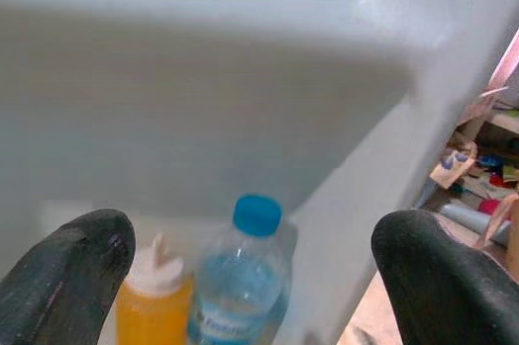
When handing tools across in bottom-to-top image order, which of the orange bottle near [155, 292] or the blue cap near [257, 215] passes over first?
A. the orange bottle
B. the blue cap

A. the orange bottle

Does hugging the right side of the frame give less or more clearance from the orange bottle near [155, 292] than hugging the left side?
A. more
B. less

A. more

Which way should the orange bottle near [155, 292] slide to get closer to the centre of the photo, right or left?
A. right
B. left

A. right

If y counts upward from the bottom of the image, does max(y of the orange bottle near [155, 292], y of the blue cap near [257, 215]) equal the y of the orange bottle near [155, 292]?
A. no
B. yes

A. no

